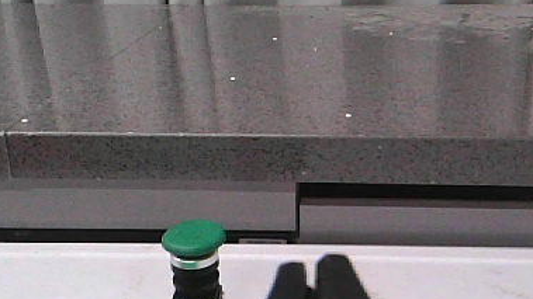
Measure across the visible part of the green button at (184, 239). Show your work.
True size ~ 3.8 cm
Endpoints: (162, 242), (224, 235)
Size in pixels = sqrt((224 - 162)**2 + (242 - 235)**2) = 62 px
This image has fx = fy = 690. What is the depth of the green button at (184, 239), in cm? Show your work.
Distance = focal length * true size / size in pixels = 690 * 3.8 / 62 = 42.3 cm
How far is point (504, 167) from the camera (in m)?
0.53
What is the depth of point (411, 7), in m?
1.09
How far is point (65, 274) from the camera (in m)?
0.53
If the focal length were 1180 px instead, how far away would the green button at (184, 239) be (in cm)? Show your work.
Distance = focal length * true size / size in pixels = 1180 * 3.8 / 62 = 72.3 cm
